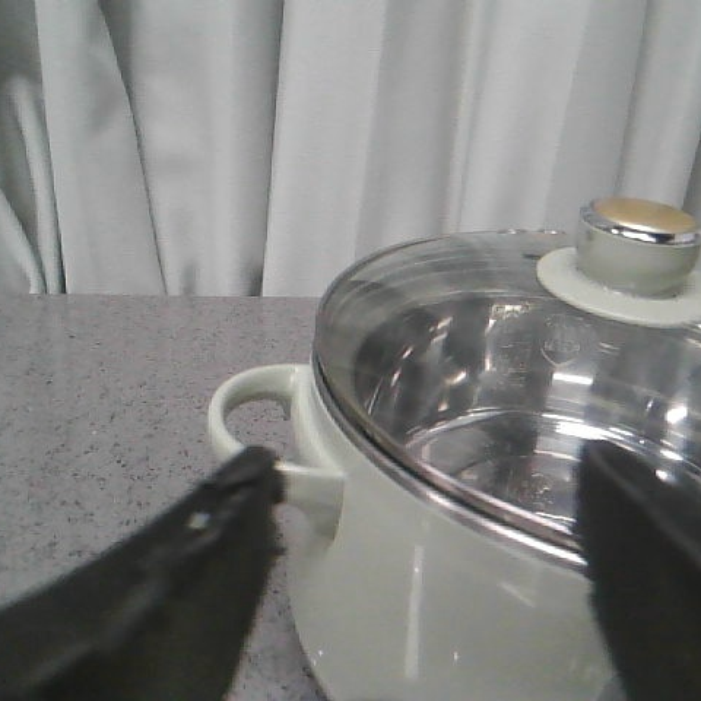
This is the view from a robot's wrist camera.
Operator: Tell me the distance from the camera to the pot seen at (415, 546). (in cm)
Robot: 21.4 centimetres
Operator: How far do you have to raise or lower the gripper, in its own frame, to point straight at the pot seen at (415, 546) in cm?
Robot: Down by 6.6 centimetres
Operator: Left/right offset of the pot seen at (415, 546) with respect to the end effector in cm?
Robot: Left by 0.2 centimetres
